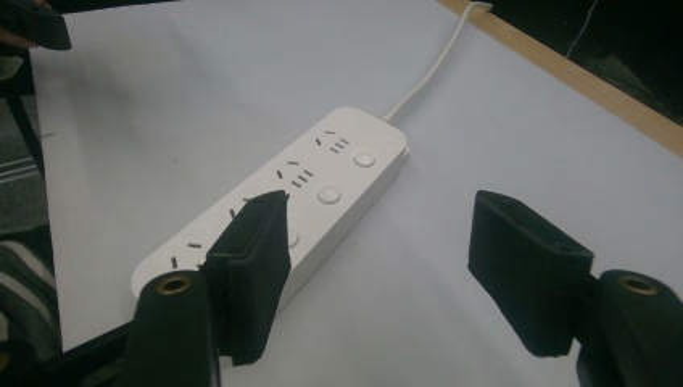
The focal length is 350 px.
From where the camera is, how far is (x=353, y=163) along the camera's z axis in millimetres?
251

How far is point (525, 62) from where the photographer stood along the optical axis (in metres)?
0.425

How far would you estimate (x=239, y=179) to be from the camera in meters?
0.274

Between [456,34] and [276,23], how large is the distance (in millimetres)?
223

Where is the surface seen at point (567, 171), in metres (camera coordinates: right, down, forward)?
(0.202, -0.019, 0.310)

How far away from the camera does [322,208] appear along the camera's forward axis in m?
0.223

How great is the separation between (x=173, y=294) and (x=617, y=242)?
0.315 metres

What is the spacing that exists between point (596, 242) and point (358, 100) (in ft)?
0.777

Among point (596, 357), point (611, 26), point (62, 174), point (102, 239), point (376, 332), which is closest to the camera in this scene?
point (596, 357)

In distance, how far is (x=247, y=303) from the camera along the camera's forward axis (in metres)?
0.069

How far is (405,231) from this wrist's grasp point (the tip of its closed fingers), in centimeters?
15.0

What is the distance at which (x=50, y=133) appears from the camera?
28.7cm

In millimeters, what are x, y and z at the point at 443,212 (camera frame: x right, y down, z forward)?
(79, 15, 271)

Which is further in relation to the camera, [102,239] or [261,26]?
[261,26]

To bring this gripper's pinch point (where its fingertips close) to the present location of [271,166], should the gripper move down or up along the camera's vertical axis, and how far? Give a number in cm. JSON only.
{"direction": "up", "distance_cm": 2.5}

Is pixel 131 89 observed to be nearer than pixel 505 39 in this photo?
Yes

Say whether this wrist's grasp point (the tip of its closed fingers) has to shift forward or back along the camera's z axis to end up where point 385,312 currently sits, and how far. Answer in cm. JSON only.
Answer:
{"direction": "forward", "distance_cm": 10.4}

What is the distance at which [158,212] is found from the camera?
0.815 ft

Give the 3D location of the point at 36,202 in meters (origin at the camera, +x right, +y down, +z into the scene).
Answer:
(-0.956, 0.029, 1.090)

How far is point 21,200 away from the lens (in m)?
1.090

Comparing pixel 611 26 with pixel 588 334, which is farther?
pixel 611 26

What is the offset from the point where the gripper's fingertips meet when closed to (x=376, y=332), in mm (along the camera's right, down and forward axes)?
(12, 76, 95)

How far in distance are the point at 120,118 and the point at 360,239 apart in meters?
0.237

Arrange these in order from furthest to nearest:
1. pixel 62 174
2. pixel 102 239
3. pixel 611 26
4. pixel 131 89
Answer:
pixel 611 26 → pixel 131 89 → pixel 62 174 → pixel 102 239

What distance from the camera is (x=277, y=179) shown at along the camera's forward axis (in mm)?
235

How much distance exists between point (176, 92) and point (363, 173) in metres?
0.213

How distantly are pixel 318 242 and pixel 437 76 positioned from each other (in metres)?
0.272
